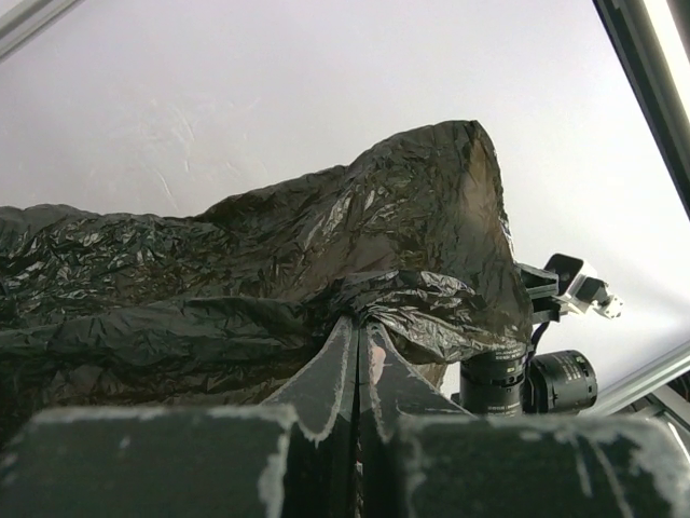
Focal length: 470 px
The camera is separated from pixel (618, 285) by 790 mm.
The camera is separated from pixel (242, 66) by 686 mm.
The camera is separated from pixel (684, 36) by 1958 mm.
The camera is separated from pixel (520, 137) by 718 mm.
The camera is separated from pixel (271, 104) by 700 mm.
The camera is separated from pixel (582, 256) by 774 mm.
